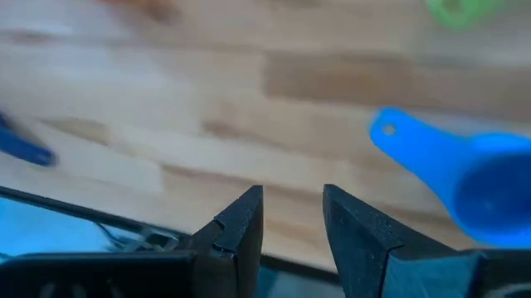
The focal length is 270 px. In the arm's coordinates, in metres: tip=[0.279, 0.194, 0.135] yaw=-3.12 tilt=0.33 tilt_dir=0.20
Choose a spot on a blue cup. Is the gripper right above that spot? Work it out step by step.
Blue cup: at (473, 168)
Where the gripper would land: (336, 109)
Offset right in the picture ≈ 0.097 m
Offset up in the picture ≈ -0.021 m
Picture right, in the arm's axes = (cos(yaw), sin(yaw)) = (cos(-3.12), sin(-3.12)) = (-1.000, -0.022)
Picture up, in the arm's axes = (-sin(yaw), cos(yaw)) = (0.022, -1.000)
Move = offset right · picture right + offset up · picture up = 0.097 · (-1.000, -0.022) + (-0.021) · (0.022, -1.000) = (-0.097, 0.019) m
Target = tip + move = (0.279, 0.194) + (-0.097, 0.019) = (0.182, 0.213) m
Distance to move = √((-0.097)² + 0.019²) = 0.099 m
Lined up (within 0.02 m)? 0.099 ≥ 0.02, so no
